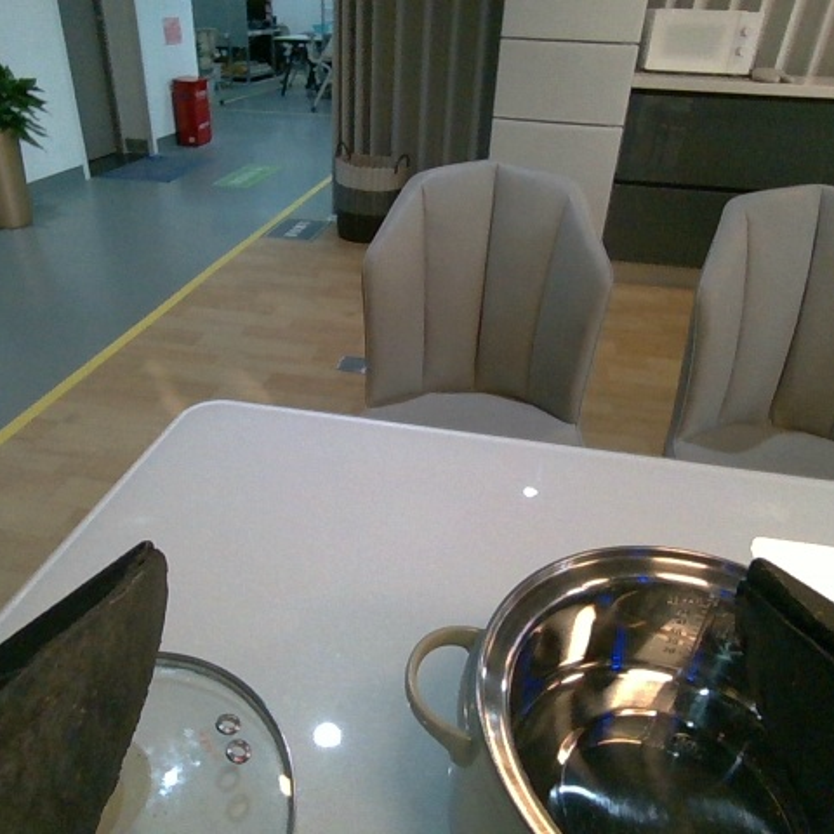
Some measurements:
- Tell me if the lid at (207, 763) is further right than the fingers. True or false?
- false
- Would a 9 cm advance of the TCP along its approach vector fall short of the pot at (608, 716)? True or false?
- true
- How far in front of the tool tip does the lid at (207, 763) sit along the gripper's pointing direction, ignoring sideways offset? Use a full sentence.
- For the fingertips to be even with the lid at (207, 763), the arm must advance 8.1 in.
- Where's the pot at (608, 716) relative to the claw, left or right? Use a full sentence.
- The side of the gripper that the pot at (608, 716) is on is the right.
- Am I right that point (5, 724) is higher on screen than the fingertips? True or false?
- False.
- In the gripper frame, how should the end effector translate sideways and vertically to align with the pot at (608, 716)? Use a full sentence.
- The in-plane displacement from the gripper axis to the pot at (608, 716) amounts to 5.1 in to the right and 11.9 in down.
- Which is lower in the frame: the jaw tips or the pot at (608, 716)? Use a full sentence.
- The pot at (608, 716) is lower in the frame.
